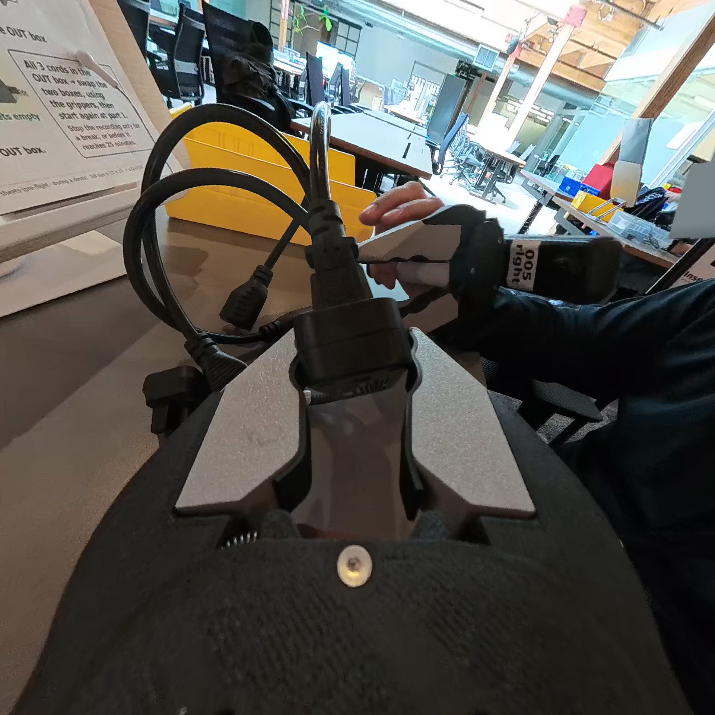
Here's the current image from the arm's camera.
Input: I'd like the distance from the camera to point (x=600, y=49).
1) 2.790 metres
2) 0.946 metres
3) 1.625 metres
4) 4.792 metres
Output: 4) 4.792 metres
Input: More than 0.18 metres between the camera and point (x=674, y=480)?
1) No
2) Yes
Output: 2) Yes
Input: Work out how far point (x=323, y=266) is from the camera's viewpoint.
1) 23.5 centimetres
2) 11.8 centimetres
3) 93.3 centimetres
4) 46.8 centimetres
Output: 2) 11.8 centimetres
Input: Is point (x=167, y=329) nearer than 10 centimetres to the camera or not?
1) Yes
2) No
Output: 2) No
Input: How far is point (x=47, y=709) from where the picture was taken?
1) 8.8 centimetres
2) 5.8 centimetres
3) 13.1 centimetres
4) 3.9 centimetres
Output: 4) 3.9 centimetres
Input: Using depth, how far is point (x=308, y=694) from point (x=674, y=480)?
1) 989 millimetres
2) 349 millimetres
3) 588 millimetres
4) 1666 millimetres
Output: 2) 349 millimetres
